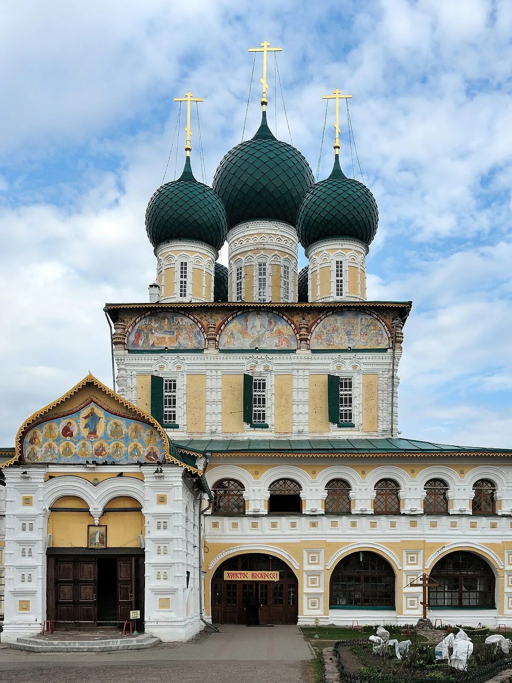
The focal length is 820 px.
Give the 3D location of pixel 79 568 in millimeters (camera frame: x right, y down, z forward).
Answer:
(-4020, 5163, 18719)

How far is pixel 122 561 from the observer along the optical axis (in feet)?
61.4

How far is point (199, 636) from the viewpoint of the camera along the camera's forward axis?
758 inches

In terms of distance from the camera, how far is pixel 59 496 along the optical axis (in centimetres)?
1864

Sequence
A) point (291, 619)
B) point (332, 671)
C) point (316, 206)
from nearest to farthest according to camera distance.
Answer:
point (332, 671) → point (291, 619) → point (316, 206)

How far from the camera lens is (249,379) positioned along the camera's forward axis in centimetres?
2520

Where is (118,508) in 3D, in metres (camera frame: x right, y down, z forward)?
(-3.13, 3.81, 18.77)

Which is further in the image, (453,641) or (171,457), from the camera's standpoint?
(171,457)

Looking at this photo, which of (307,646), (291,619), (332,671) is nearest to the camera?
(332,671)

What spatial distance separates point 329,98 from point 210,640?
19.8 meters

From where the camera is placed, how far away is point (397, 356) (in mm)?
25641

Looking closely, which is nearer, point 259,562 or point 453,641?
point 453,641

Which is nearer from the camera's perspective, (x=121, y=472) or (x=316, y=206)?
(x=121, y=472)

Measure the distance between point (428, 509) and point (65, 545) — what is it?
1013cm

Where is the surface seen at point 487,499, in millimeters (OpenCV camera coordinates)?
(6519, 4438, 23094)

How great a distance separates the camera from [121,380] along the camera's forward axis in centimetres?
2545

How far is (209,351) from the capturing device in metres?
25.5

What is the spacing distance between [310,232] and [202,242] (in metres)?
3.69

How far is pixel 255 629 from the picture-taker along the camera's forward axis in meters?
21.2

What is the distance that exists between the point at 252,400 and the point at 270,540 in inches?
179

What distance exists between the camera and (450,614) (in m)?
22.3

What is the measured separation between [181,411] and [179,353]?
1.79 m

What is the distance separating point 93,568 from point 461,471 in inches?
413
